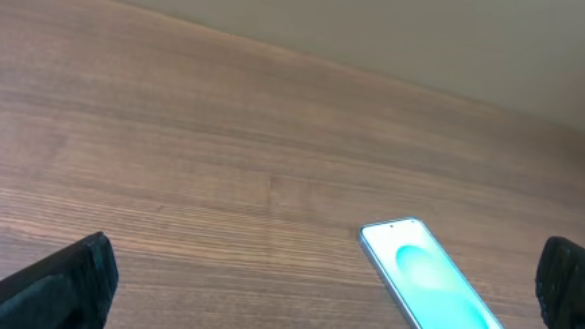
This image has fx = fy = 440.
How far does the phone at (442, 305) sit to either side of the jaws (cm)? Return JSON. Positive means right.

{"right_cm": 8.2}

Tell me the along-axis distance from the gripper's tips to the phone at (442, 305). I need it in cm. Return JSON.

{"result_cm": 15.5}

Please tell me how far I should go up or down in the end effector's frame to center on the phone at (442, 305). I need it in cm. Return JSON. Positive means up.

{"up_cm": -20.6}

